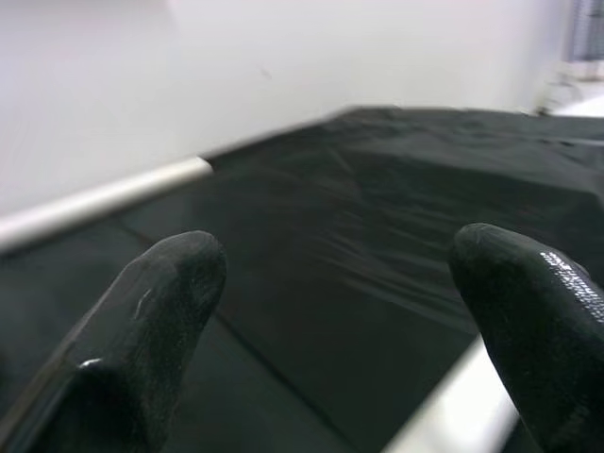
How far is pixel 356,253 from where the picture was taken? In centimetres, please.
It's about 32.0 cm away.

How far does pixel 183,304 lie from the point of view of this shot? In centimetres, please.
It's about 7.6 cm away.

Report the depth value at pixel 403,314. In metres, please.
Depth: 0.246 m.

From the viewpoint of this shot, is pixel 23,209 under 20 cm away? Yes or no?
no

